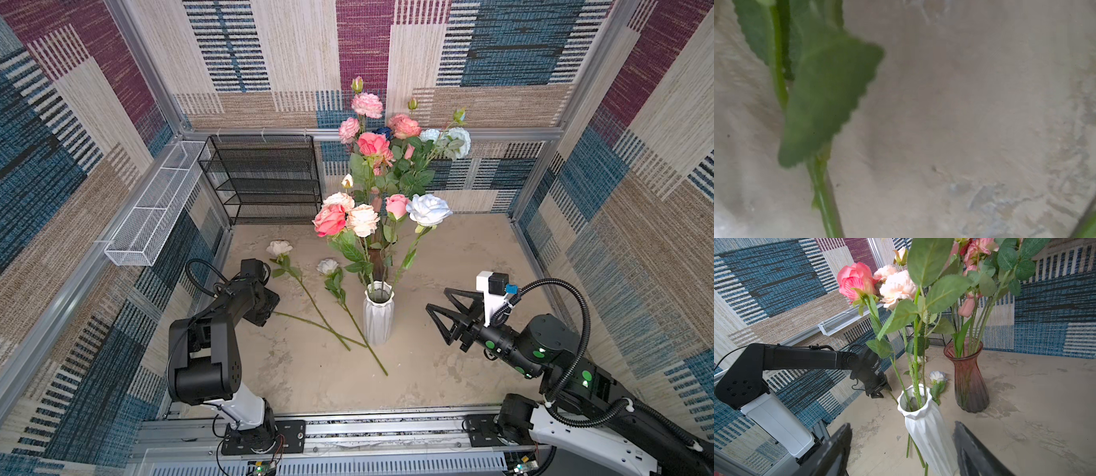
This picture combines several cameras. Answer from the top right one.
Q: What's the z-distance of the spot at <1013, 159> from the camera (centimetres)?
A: 15.2 centimetres.
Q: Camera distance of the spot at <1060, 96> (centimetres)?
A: 15.4 centimetres.
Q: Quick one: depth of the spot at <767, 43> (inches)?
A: 3.2 inches.
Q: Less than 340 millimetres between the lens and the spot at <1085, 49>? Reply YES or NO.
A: YES.
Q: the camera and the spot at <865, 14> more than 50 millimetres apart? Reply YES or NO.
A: YES.
